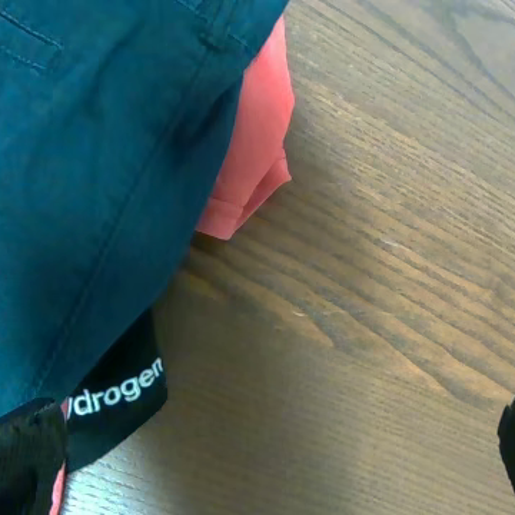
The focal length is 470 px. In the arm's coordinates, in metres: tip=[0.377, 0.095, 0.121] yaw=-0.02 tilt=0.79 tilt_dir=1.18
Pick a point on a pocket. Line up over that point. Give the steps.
Pocket: pixel (0, 26)
Going straight down, the gripper lands at: (186, 400)
Error right in the image ~ -0.090 m
Error up in the image ~ 0.144 m
Image right, in the arm's axes = (cos(yaw), sin(yaw)) = (cos(-0.02), sin(-0.02)) = (1.000, -0.020)
Image up, in the arm's axes = (-sin(yaw), cos(yaw)) = (0.020, 1.000)
Move = error right * image right + error up * image up = -0.090 * (1.000, -0.020) + 0.144 * (0.020, 1.000) = (-0.087, 0.146) m
Goal = tip + move = (0.377, 0.095) + (-0.087, 0.146) = (0.290, 0.241) m
Distance to move = sqrt((-0.087)**2 + 0.146**2) = 0.170 m
Lined up already (within 0.02 m)? 0.170 >= 0.02, so no
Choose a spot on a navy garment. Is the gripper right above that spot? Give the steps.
Navy garment: pixel (29, 116)
Going straight down, the gripper lands at: (186, 400)
Error right in the image ~ -0.074 m
Error up in the image ~ 0.106 m
Image right, in the arm's axes = (cos(yaw), sin(yaw)) = (cos(-0.02), sin(-0.02)) = (1.000, -0.020)
Image up, in the arm's axes = (-sin(yaw), cos(yaw)) = (0.020, 1.000)
Move = error right * image right + error up * image up = -0.074 * (1.000, -0.020) + 0.106 * (0.020, 1.000) = (-0.072, 0.107) m
Goal = tip + move = (0.377, 0.095) + (-0.072, 0.107) = (0.305, 0.202) m
Distance to move = sqrt((-0.072)**2 + 0.107**2) = 0.129 m
Lined up (within 0.02 m)? 0.129 >= 0.02, so no
